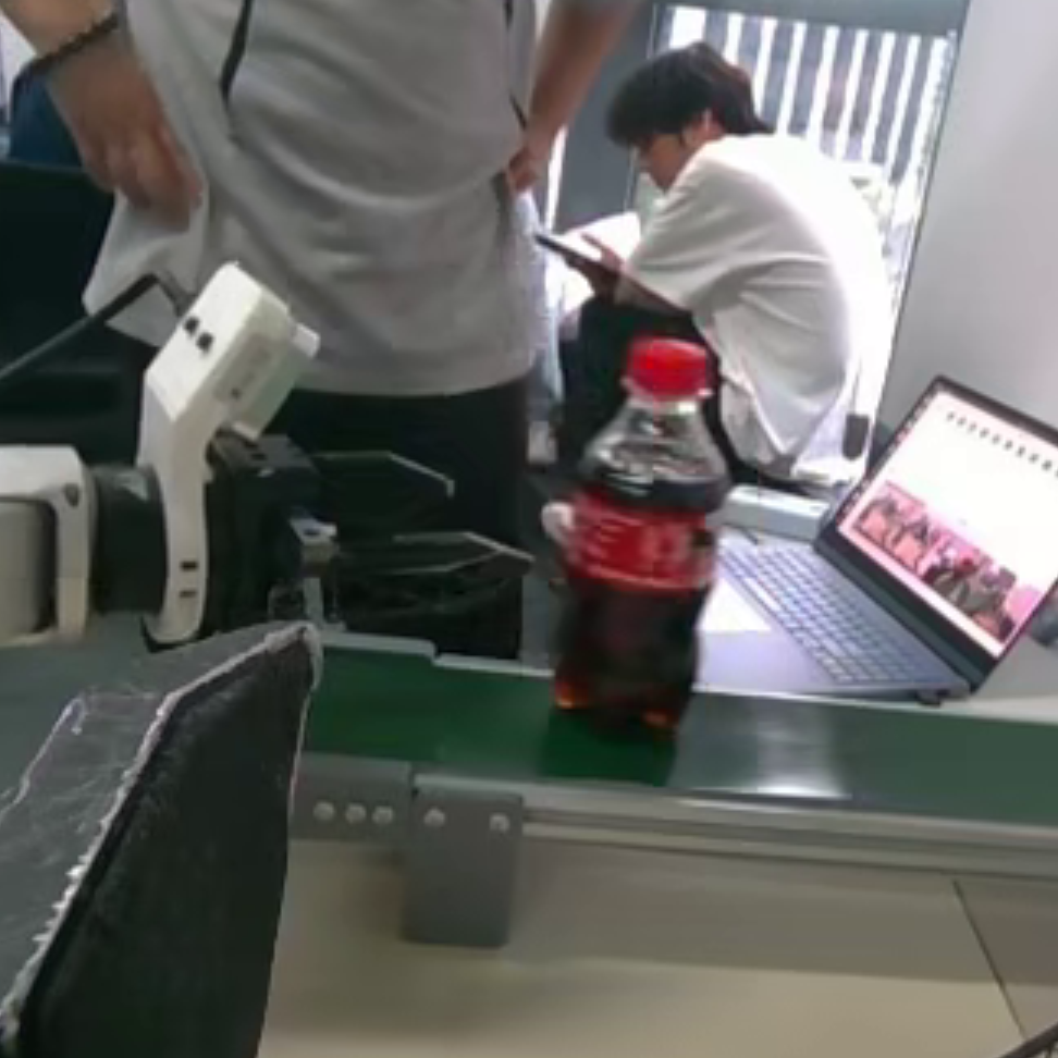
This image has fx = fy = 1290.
<question>Width of the cola bottle at (641,556) greater than 3.2 inches? True or false?</question>
<answer>false</answer>
<question>Where along the depth axis is the cola bottle at (641,556), counting from the camera? In inches, please.</question>
<answer>19.9</answer>
<question>Tell me how far into the scene the laptop at (925,576) sits, measured from the camera. In inches, please.</question>
<answer>49.3</answer>
<question>how long is the cola bottle at (641,556)
In inches, please.</question>
<answer>6.4</answer>
